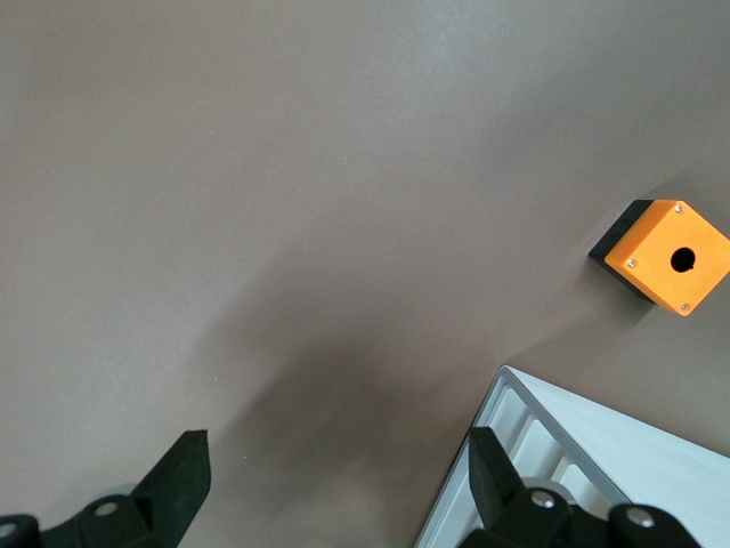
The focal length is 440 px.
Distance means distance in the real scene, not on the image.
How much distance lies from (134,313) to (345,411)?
0.243 metres

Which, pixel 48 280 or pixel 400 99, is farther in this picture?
pixel 48 280

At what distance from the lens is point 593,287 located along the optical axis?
0.446 m

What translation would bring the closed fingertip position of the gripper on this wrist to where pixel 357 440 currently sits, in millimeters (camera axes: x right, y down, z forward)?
(0, 120, 317)

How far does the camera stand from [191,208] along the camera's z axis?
1.423ft

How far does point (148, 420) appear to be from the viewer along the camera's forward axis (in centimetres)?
47.8

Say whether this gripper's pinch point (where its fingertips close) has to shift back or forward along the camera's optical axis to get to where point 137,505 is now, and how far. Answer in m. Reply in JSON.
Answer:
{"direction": "back", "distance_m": 0.054}

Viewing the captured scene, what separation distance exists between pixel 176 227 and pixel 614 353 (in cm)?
46.8

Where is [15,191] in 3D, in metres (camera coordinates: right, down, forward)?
(-0.347, -0.083, 0.431)

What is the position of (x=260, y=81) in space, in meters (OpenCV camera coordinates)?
(-0.100, -0.182, 0.411)

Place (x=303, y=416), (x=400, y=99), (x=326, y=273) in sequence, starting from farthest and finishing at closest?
(x=303, y=416) → (x=326, y=273) → (x=400, y=99)

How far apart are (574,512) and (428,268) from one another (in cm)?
34.6

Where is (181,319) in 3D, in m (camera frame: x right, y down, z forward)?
(-0.192, 0.045, 0.456)

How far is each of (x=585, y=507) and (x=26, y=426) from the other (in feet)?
1.857

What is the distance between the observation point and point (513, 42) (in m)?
0.403

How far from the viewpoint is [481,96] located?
0.413 metres

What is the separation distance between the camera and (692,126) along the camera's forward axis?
416 millimetres

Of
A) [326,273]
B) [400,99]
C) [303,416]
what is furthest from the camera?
[303,416]

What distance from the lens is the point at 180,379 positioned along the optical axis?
468 mm

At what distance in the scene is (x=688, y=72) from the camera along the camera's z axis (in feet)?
1.336

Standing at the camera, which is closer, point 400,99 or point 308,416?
point 400,99

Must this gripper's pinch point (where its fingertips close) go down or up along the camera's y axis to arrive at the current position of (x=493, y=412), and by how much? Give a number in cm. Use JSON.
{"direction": "down", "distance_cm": 8.0}

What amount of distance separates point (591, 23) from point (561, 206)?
16.6 centimetres

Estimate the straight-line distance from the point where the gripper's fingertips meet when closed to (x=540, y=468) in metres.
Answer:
0.249

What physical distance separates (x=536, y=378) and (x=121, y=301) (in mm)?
441

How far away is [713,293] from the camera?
0.447 metres
